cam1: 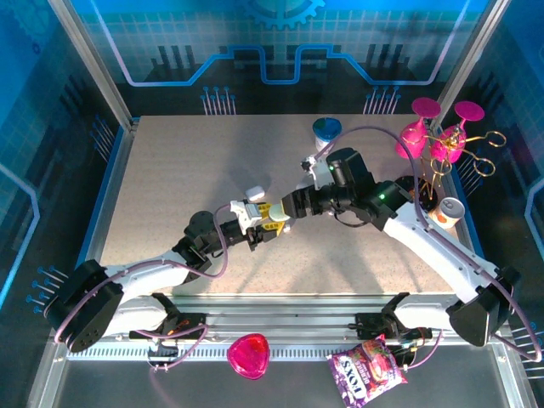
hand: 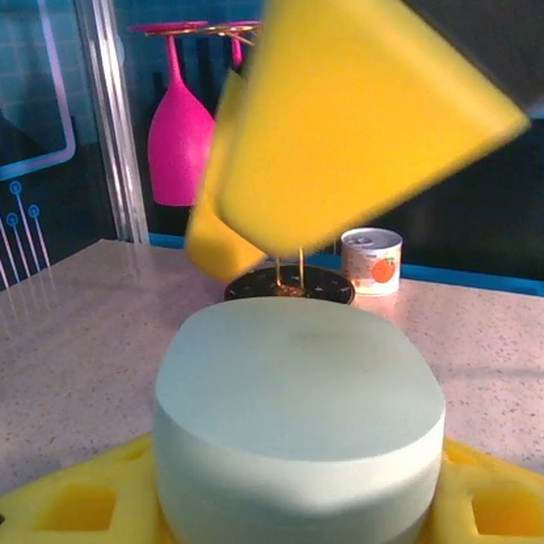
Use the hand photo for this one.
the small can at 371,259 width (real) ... 7 centimeters
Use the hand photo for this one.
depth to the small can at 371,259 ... 60 centimeters
